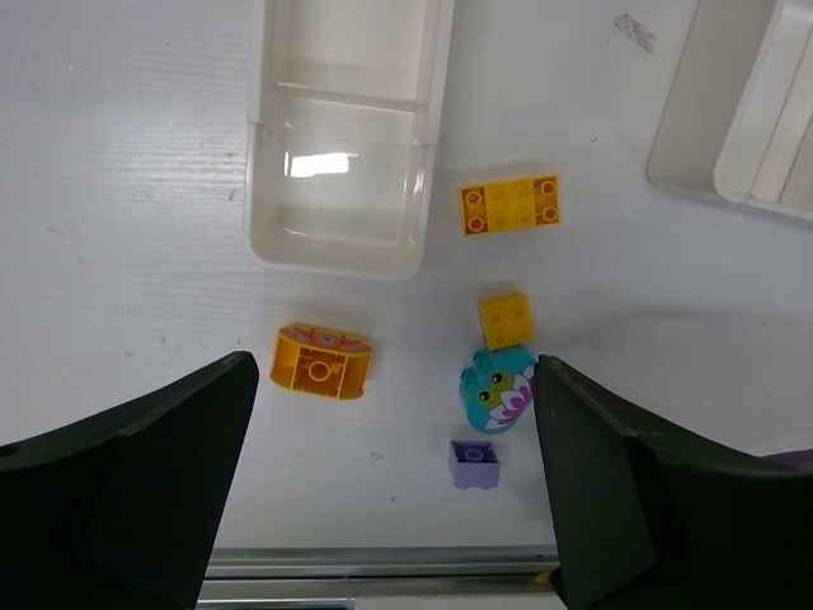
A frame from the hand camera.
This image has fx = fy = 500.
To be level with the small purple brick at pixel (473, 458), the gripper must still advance 64 mm.
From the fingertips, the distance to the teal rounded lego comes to 198 mm.
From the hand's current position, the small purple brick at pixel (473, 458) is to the right.
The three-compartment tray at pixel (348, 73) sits 222 mm from the gripper's fingertips.
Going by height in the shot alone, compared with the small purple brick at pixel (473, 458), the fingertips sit higher.
